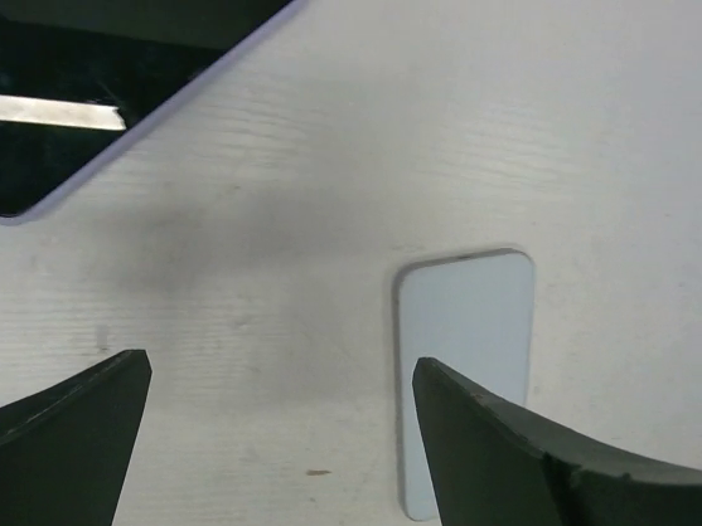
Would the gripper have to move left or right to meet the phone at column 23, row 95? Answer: left
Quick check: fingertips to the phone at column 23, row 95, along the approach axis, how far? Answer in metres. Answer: 0.076
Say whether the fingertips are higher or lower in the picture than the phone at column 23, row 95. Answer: lower
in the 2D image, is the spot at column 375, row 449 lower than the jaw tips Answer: yes
